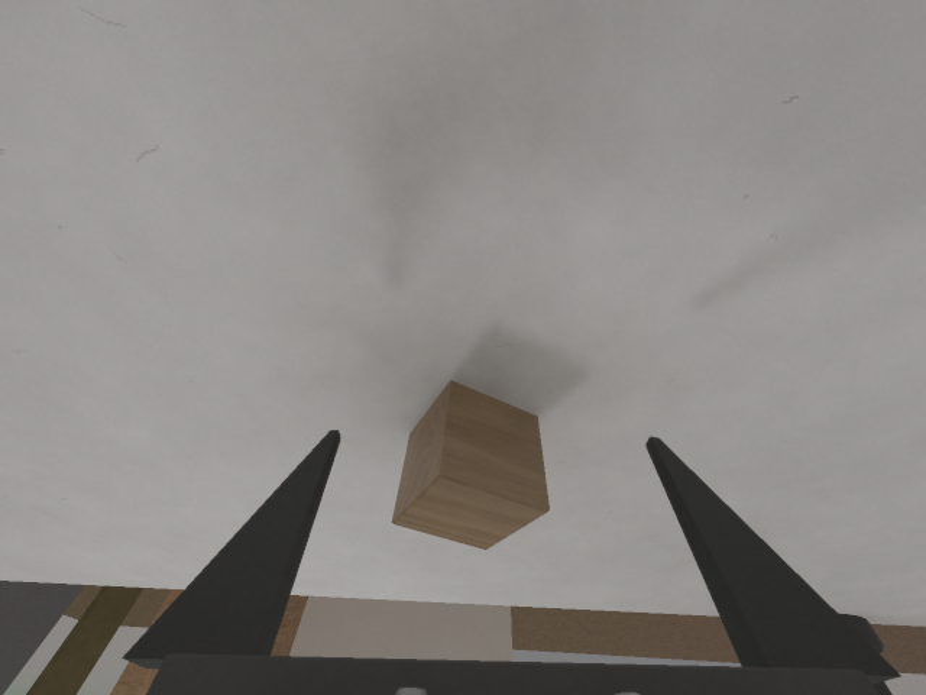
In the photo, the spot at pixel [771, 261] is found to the right of the gripper.
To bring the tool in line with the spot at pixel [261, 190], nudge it left.
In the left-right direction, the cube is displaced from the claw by 0.6 cm to the left.
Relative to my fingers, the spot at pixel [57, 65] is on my left.
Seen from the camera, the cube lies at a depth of 12.4 cm.
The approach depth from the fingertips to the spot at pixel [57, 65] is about 4.0 cm.
